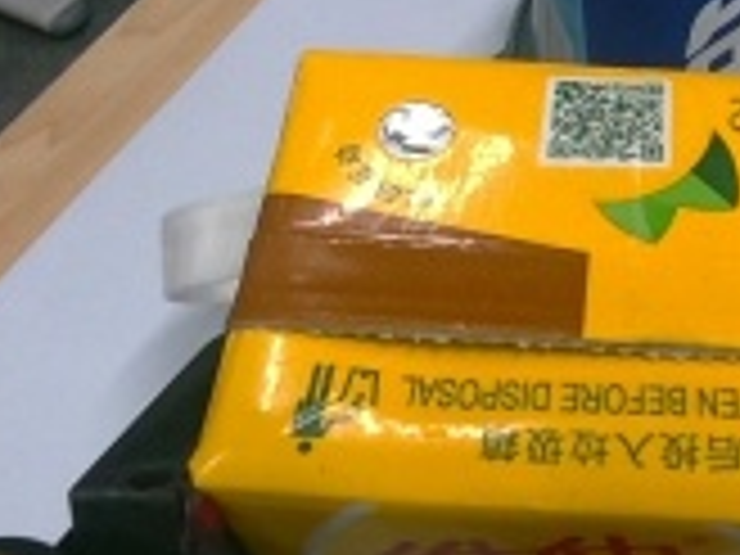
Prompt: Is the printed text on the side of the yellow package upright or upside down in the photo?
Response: Upside down

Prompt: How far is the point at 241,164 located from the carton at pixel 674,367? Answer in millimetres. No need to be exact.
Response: 353

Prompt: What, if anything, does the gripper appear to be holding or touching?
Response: The dark gripper appears to be at the yellow package, though whether it is holding it firmly cannot be confirmed.

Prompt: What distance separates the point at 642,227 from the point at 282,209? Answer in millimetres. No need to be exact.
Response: 27

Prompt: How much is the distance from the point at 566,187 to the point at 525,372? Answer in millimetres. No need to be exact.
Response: 16

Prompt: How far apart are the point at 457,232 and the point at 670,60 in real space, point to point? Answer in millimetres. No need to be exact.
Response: 114

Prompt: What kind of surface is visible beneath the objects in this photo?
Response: The objects are on a smooth white surface with a light wood-coloured edge.

